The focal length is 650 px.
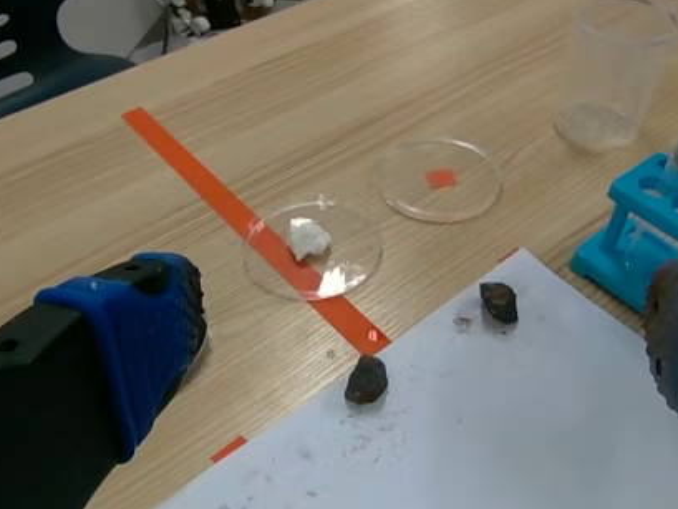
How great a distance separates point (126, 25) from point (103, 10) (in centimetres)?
11.5

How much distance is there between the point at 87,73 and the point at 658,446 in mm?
1088

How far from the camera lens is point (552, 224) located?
44.9cm

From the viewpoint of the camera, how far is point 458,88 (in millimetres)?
572

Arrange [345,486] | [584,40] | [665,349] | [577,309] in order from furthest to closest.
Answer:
[584,40], [577,309], [345,486], [665,349]

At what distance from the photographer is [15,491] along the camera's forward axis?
7.9 cm

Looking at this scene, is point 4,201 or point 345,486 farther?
point 4,201

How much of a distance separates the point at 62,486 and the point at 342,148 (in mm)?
444

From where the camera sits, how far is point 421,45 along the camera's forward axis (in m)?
0.623

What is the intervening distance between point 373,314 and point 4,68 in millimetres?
977

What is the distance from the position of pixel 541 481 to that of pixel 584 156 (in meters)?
0.277

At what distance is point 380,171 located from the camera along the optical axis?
1.616 ft

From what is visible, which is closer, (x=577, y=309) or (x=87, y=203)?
(x=577, y=309)

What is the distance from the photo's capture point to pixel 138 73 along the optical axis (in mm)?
601

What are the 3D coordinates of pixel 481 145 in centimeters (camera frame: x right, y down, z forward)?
(11.2, -8.6, 51.4)

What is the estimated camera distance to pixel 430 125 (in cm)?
53.5

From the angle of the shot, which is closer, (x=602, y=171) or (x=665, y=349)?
(x=665, y=349)

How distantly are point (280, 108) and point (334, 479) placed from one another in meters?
0.334

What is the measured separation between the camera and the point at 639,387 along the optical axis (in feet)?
1.164

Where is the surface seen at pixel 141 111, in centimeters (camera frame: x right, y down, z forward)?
(-16.5, -11.9, 55.9)

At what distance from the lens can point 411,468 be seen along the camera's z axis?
1.072 feet

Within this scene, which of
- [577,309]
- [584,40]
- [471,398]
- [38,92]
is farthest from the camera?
[38,92]

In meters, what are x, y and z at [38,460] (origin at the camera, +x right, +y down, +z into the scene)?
(-0.038, 0.026, 0.083)
